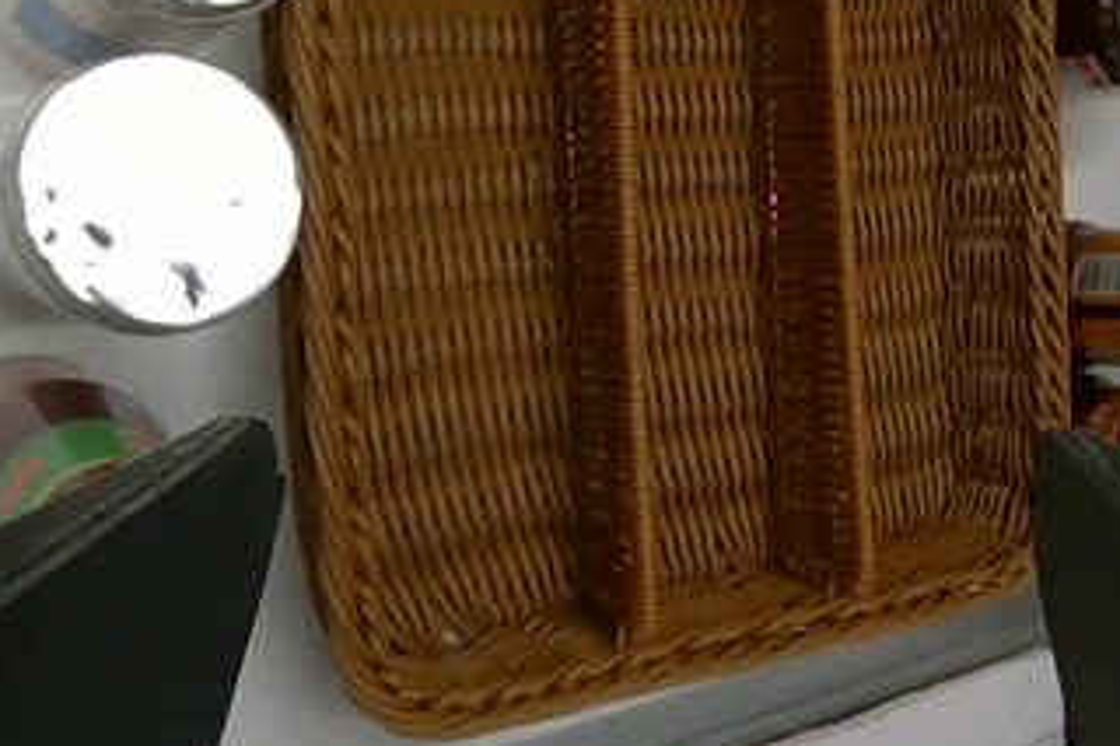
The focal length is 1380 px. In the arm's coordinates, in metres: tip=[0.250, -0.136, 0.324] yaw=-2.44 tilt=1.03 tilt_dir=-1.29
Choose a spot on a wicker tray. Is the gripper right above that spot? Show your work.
Wicker tray: at (663, 54)
Spot straight below the gripper: (98, 369)
Offset right in the image ≈ 0.190 m
Offset up in the image ≈ 0.113 m
Image right, in the arm's axes = (cos(yaw), sin(yaw)) = (cos(-2.44), sin(-2.44)) = (-0.764, -0.645)
Image up, in the arm's axes = (-sin(yaw), cos(yaw)) = (0.645, -0.764)
Move = offset right · image right + offset up · image up = 0.190 · (-0.764, -0.645) + 0.113 · (0.645, -0.764) = (-0.072, -0.209) m
Goal = tip + move = (0.250, -0.136) + (-0.072, -0.209) = (0.178, -0.345) m
Distance to move = √((-0.072)² + (-0.209)²) = 0.221 m
Lined up (within 0.02 m)? 0.221 ≥ 0.02, so no
